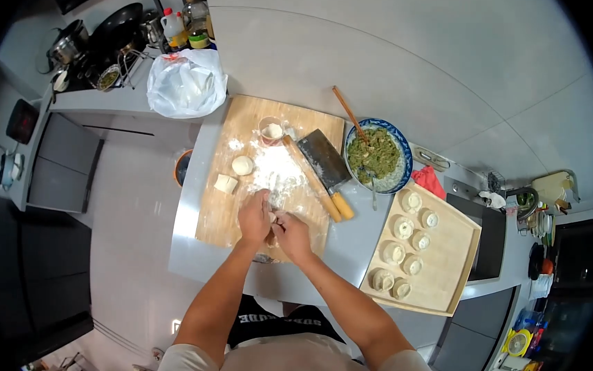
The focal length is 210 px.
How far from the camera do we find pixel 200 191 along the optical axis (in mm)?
570

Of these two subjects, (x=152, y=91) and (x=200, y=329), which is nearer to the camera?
(x=200, y=329)

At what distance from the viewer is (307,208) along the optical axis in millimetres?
582

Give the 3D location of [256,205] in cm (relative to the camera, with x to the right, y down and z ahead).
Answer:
(-9.5, 4.7, 50.4)

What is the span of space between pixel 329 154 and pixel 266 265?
368 millimetres

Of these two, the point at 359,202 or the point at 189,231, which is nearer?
the point at 189,231

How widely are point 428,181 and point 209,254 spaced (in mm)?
763

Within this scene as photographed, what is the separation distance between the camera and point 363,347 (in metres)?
0.324

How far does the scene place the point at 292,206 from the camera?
0.579 meters

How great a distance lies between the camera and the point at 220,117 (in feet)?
1.995

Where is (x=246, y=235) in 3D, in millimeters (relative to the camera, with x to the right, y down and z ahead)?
(-118, 119, 481)

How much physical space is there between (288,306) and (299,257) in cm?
68.4

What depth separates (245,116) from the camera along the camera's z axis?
605 mm

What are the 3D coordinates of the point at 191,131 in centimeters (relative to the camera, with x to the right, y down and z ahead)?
(-59.1, -30.7, 106.8)

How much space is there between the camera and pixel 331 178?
0.600m

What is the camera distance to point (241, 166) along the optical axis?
0.550m

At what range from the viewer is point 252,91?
1.981ft

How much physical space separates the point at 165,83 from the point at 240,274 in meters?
0.608

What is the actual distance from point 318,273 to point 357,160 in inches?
13.71

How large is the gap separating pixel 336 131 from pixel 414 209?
35.6 cm
